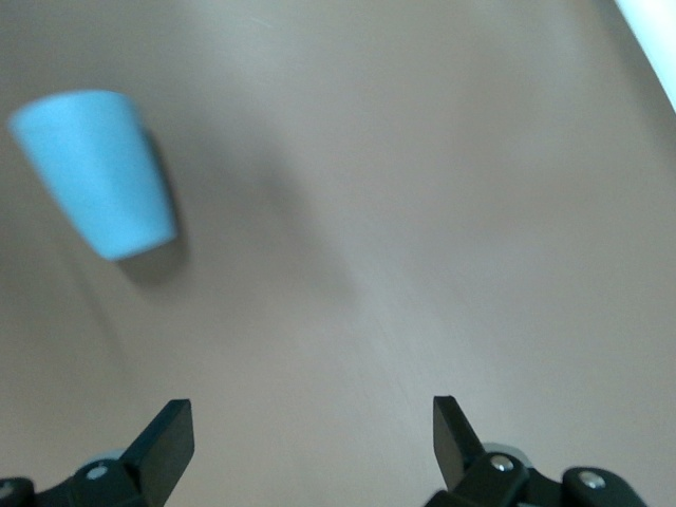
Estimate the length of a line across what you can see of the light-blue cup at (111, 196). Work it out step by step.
Actual span ≈ 11.3 cm
Edge pixels: (60, 94), (139, 252)
Span in pixels = √((139 − 60)² + (252 − 94)²) = 177 px
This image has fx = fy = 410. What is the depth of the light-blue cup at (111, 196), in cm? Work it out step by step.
Distance from the camera = focal length × actual span / span in pixels = 410 × 11.3 / 177 = 26.2 cm
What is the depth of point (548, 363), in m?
0.348
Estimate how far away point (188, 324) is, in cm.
33.3
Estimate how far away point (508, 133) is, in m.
0.341
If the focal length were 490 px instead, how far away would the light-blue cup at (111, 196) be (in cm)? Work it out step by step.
Distance from the camera = focal length × actual span / span in pixels = 490 × 11.3 / 177 = 31.3 cm
